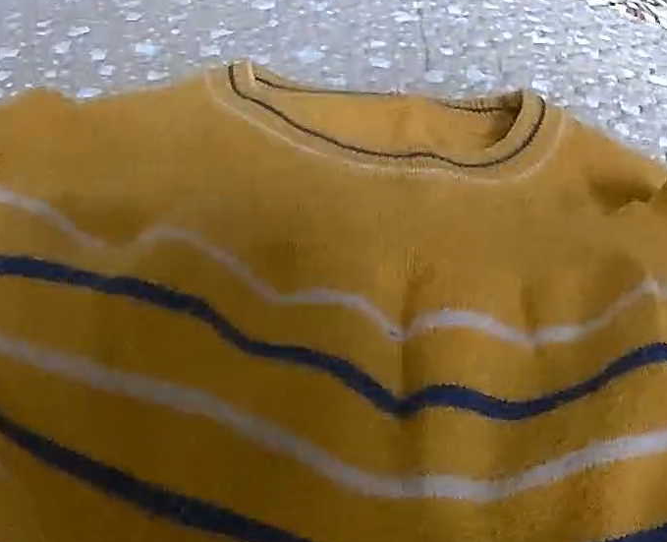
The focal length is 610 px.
[request] i need the depth for point [417, 509]
[reply] From the viewpoint of this photo, point [417, 509] is 113 mm away.
[request] Tell me the distance from the camera to point [410, 13].
[reply] From the lens, point [410, 13] is about 404 mm away.
[request] What's the depth of point [154, 421] in this frame?
[reply] The z-distance from the camera to point [154, 421] is 116 mm.
[request] Which one is more in the foreground, point [235, 507] or point [383, 54]?
[reply] Depth-wise, of point [235, 507] and point [383, 54], the nearer is point [235, 507].
[request] Nearer to camera: point [147, 368], or point [471, 48]?
[reply] The nearer to the camera, of point [147, 368] and point [471, 48], is point [147, 368].
[request] Calculate the distance from point [383, 54] to point [471, 48].
[reply] The distance from point [383, 54] to point [471, 48] is 63 mm.
